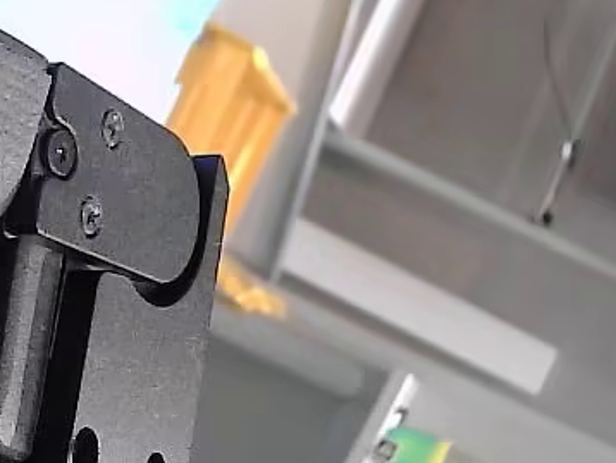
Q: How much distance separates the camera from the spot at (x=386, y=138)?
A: The spot at (x=386, y=138) sits about 1.75 metres away.
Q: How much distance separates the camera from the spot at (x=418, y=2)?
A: The spot at (x=418, y=2) sits about 1.75 metres away.
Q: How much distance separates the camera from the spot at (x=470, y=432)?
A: The spot at (x=470, y=432) sits about 1.55 metres away.
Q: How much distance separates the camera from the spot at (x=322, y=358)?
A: The spot at (x=322, y=358) sits about 1.24 metres away.
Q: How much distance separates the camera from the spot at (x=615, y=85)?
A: The spot at (x=615, y=85) sits about 1.71 metres away.
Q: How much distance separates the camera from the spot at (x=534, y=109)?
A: The spot at (x=534, y=109) sits about 1.73 metres away.
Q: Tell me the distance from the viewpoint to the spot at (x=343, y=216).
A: I'd estimate 1.71 metres.
